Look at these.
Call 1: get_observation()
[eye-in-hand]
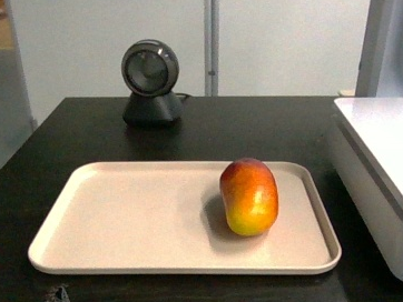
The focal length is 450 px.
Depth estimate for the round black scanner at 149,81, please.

From where the picture was taken, the round black scanner at 149,81 is about 74.5 cm away.

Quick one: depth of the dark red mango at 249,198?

From the lens, the dark red mango at 249,198 is about 44.6 cm away.

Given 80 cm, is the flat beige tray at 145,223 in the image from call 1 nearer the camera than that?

Yes

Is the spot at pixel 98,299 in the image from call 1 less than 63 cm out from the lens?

Yes

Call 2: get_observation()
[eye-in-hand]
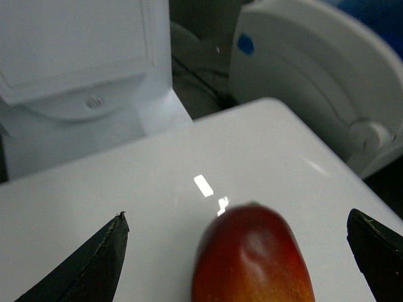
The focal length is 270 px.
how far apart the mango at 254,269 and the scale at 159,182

Taking depth into account, the mango at 254,269 and the scale at 159,182 are 12.7 cm apart.

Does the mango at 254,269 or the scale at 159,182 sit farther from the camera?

Depth comparison of the mango at 254,269 and the scale at 159,182: the farther is the scale.

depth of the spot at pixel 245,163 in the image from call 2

The spot at pixel 245,163 in the image from call 2 appears at a camera distance of 25.1 cm.

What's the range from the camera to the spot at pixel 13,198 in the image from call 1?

Relative to the camera, the spot at pixel 13,198 in the image from call 1 sits at a depth of 54.9 cm.

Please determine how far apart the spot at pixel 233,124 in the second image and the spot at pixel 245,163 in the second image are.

Between the spot at pixel 233,124 in the second image and the spot at pixel 245,163 in the second image, the distance is 4.6 cm.

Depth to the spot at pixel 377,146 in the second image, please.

The z-distance from the camera to the spot at pixel 377,146 in the second image is 25.0 cm.

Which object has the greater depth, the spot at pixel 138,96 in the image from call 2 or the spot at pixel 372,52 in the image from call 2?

Of the pair the spot at pixel 138,96 in the image from call 2 and the spot at pixel 372,52 in the image from call 2, the one farther out is the spot at pixel 138,96 in the image from call 2.

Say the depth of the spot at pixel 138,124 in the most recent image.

The spot at pixel 138,124 in the most recent image has a depth from the camera of 30.3 cm.

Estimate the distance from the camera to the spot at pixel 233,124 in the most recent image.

The distance from the camera to the spot at pixel 233,124 in the most recent image is 27.6 cm.

